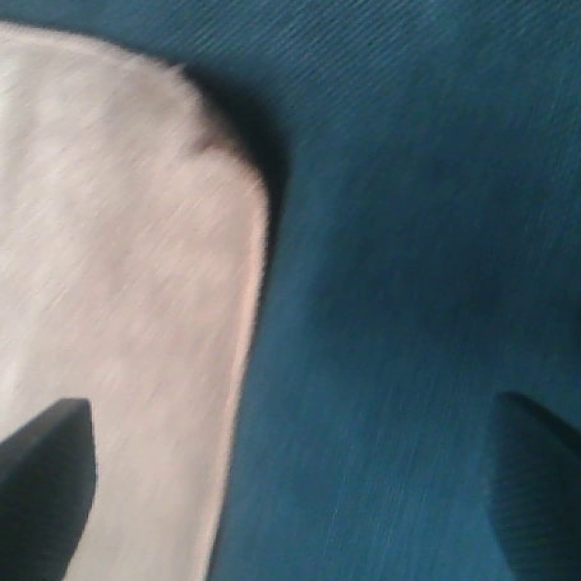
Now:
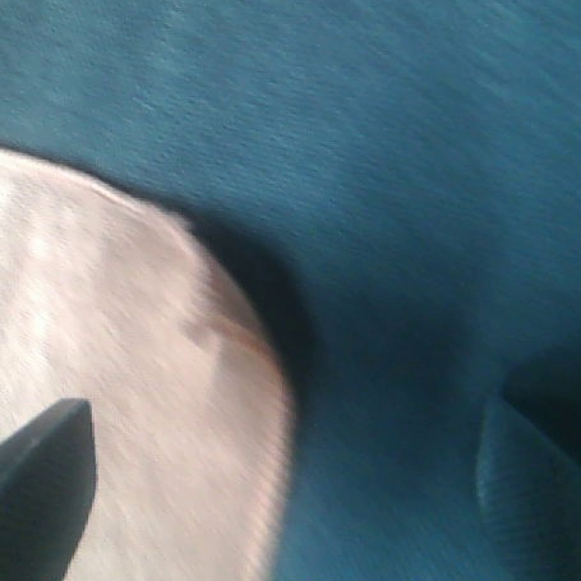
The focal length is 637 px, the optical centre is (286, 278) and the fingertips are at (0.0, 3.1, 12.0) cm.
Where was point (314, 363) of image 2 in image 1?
[286, 182]
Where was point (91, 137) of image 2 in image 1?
[95, 5]
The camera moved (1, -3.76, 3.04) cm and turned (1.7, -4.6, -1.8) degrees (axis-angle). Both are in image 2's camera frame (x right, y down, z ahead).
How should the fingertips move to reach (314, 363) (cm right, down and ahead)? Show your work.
Match in image 1: (286, 182)
Lens distortion: small
With the camera's turn undone = (286, 182) rotated by (-1.7, 4.6, 1.8) degrees = (340, 202)
Parallax in y = 202 - 363 = -161 px
Pixels from centre = 202 - 278 = -76 px
Depth = (focal length * move down - pixels from centre * move ahead) / parallax = (637 * (-3.76) - (-76) * 3.04) / (-161) = (-2395.12 - (-231.04)) / (-161) = -2164.08 / (-161) = 13.4 cm
Right of the camera = (x - centre x) * depth / focal length = (314 - 286) * 13.4 / 637 = 0.6 cm
Down from the camera = (y - centre y) * depth / focal length = (363 - 278) * 13.4 / 637 = 1.8 cm
From the fingertips = (right, down, depth) - fingertips = (0.6, 1.8, 13.4) - (0.0, 3.1, 12.0) = (0.6, -1.3, 1.4) cm
Between the fingers? no
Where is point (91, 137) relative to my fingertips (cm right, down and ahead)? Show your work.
Match in image 1: (95, 5)
Lens distortion: small
With the camera's turn undone = (95, 5) rotated by (-1.7, 4.6, 1.8) degrees = (160, 27)
Parallax in y = 27 - 137 = -110 px
Pixels from centre = 27 - 278 = -251 px
Depth = (focal length * move down - pixels from centre * move ahead) / parallax = (637 * (-3.76) - (-251) * 3.04) / (-110) = (-2395.12 - (-763.04)) / (-110) = -1632.08 / (-110) = 14.8 cm
Right of the camera = (x - centre x) * depth / focal length = (91 - 286) * 14.8 / 637 = -4.5 cm
Down from the camera = (y - centre y) * depth / focal length = (137 - 278) * 14.8 / 637 = -3.3 cm
From the fingertips = (right, down, depth) - fingertips = (-4.5, -3.3, 14.8) - (0.0, 3.1, 12.0) = (-4.5, -6.4, 2.8) cm
Between the fingers? no
